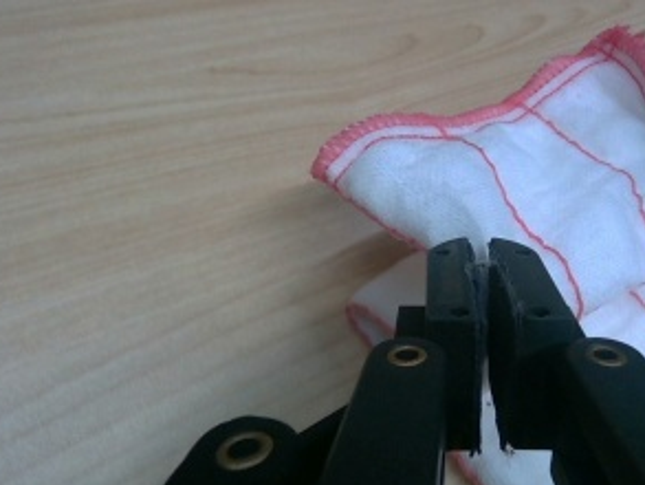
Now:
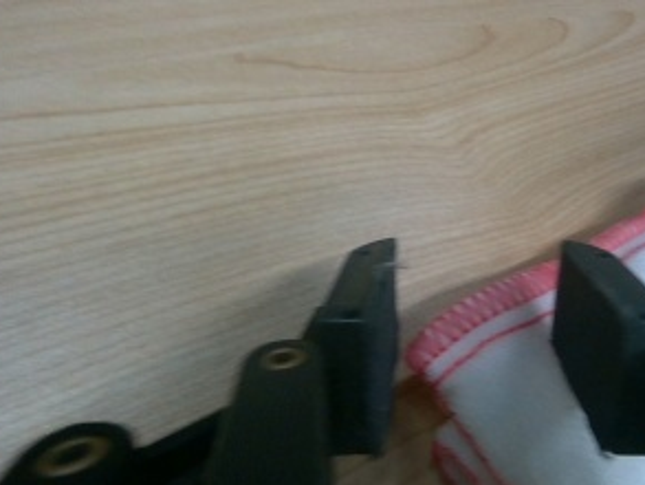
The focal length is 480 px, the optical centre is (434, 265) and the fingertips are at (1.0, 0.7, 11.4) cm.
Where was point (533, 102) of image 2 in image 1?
[450, 86]
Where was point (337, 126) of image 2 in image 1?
[286, 111]
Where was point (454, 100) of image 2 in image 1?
[382, 89]
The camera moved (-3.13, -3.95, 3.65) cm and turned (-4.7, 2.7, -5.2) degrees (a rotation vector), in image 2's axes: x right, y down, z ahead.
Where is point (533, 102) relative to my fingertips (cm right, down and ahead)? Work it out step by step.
Match in image 1: (450, 86)
Lens distortion: small
With the camera's turn undone = (450, 86) rotated by (4.7, -2.7, 5.2) degrees = (446, 41)
Shift in x = 446 − 533 = -87 px
Pixels from centre = 446 − 434 = 12 px
Depth = (focal length × move right − pixels from centre × move ahead) ÷ shift = (480 × (-3.13) − 12 × 3.65) ÷ (-87) = (-1502.4 − 43.8) ÷ (-87) = -1546.2 ÷ (-87) = 17.8 cm
Right of the camera = (x − centre x) × depth ÷ focal length = (533 − 434) × 17.8 ÷ 480 = 3.7 cm
Down from the camera = (y − centre y) × depth ÷ focal length = (102 − 265) × 17.8 ÷ 480 = -6.0 cm
From the fingertips = (right, down, depth) − fingertips = (3.7, -6.0, 17.8) − (1.0, 0.7, 11.4) = (2.7, -6.7, 6.4) cm
Between the fingers? no
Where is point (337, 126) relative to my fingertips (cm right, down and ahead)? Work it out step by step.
Match in image 1: (286, 111)
Lens distortion: small
With the camera's turn undone = (286, 111) rotated by (4.7, -2.7, 5.2) degrees = (273, 49)
Shift in y = 49 − 126 = -77 px
Pixels from centre = 49 − 265 = -216 px
Depth = (focal length × move down − pixels from centre × move ahead) ÷ shift = (480 × (-3.95) − (-216) × 3.65) ÷ (-77) = (-1896 − (-788.4)) ÷ (-77) = -1107.6 ÷ (-77) = 14.4 cm
Right of the camera = (x − centre x) × depth ÷ focal length = (337 − 434) × 14.4 ÷ 480 = -2.9 cm
Down from the camera = (y − centre y) × depth ÷ focal length = (126 − 265) × 14.4 ÷ 480 = -4.2 cm
From the fingertips = (right, down, depth) − fingertips = (-2.9, -4.2, 14.4) − (1.0, 0.7, 11.4) = (-3.9, -4.9, 3.0) cm
Between the fingers? no
